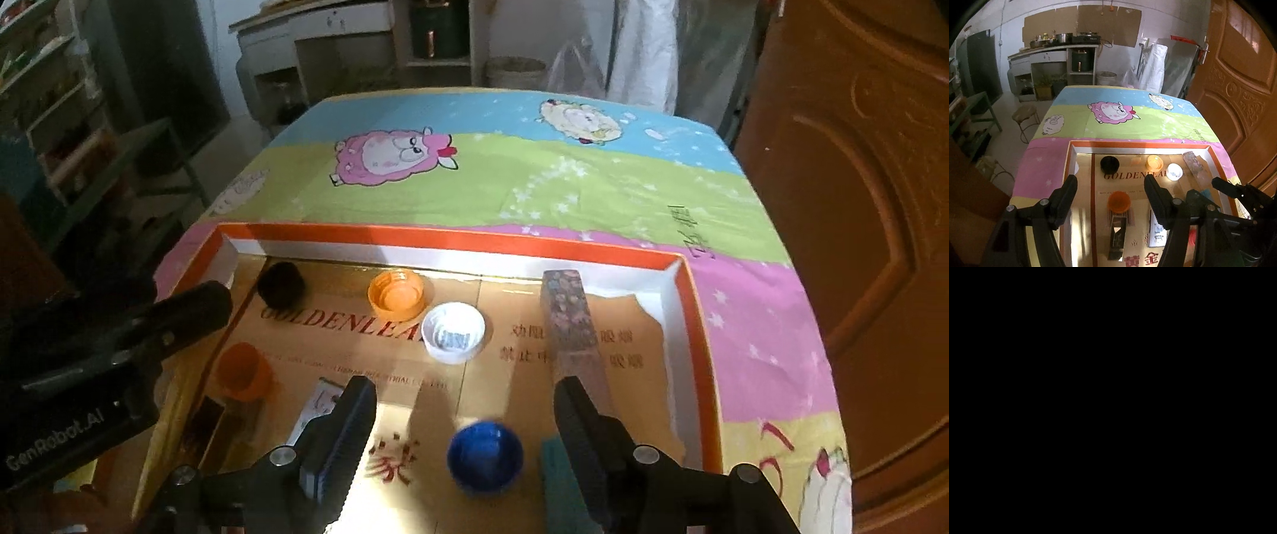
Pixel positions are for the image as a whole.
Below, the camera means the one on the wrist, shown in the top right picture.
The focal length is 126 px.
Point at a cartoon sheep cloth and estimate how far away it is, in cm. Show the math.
Location: (1113, 113)
Opposite edges: (1093, 112), (1136, 113)
Span in the image = sqrt((1136 - 1093)^2 + (113 - 112)^2) = 43 px
True span ≈ 11.2 cm
Distance from the camera = focal length * true span / span in the image = 126 * 11.2 / 43 = 32.8 cm
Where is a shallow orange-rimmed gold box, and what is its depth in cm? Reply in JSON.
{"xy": [1139, 144], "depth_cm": 20.9}
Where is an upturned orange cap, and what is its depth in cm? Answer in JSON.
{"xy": [1154, 162], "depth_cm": 21.8}
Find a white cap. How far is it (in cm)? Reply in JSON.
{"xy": [1174, 171], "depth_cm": 19.8}
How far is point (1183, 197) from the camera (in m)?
0.17
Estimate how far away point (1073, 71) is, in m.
1.32
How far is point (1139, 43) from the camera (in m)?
1.38
